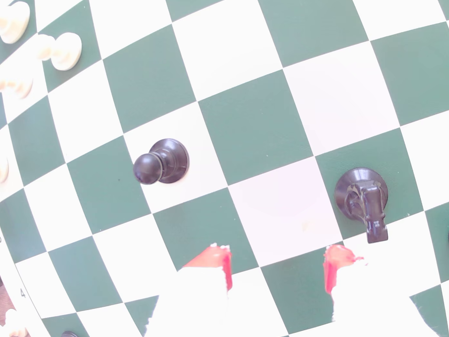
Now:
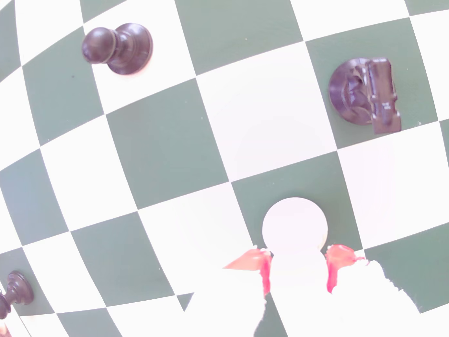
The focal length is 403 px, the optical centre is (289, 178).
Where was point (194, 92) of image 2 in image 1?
[227, 199]
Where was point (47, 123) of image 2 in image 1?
[97, 216]
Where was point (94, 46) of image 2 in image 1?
[145, 172]
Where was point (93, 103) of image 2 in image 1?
[139, 204]
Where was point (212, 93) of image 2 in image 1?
[242, 199]
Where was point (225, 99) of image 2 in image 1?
[252, 204]
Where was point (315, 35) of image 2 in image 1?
[322, 151]
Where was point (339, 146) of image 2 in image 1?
[344, 237]
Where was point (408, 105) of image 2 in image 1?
[398, 202]
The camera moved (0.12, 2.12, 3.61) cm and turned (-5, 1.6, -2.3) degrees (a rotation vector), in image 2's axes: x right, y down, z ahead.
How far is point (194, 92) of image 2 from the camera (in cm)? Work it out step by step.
In image 1: (227, 199)
Lens distortion: small
With the camera's turn undone = (227, 199) rotated by (5, -1.6, 2.3) degrees = (215, 161)
Disparity in y = 161 − 92 = 69 px
Pixels from centre = 161 − 178 = -17 px
Depth = (focal length × move down − pixels from centre × move ahead) / disparity = (403 × 2.12 − (-17) × 3.61) / 69 = (854.36 − (-61.37)) / 69 = 915.73 / 69 = 13.3 cm
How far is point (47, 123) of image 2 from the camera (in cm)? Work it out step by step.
In image 1: (97, 216)
Lens distortion: too large to triangulate
Depth by eye ≈ 12.9 cm
